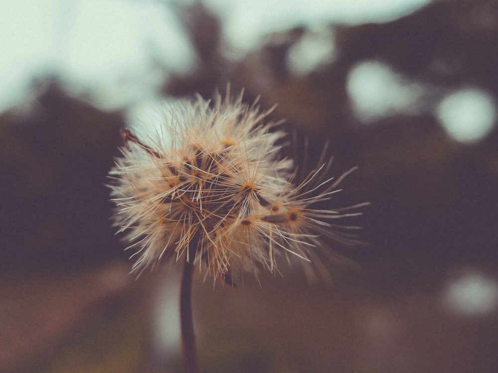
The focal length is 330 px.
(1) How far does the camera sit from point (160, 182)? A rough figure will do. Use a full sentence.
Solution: From where the picture was taken, point (160, 182) is about 45 mm away.
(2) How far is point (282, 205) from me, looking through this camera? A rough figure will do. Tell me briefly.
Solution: The depth at point (282, 205) is 44 mm.
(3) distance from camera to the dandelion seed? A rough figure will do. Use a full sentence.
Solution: In camera coordinates, the dandelion seed has a depth of 43 mm.
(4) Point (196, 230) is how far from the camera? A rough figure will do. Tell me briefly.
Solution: Point (196, 230) lies at roughly 42 mm from the camera.
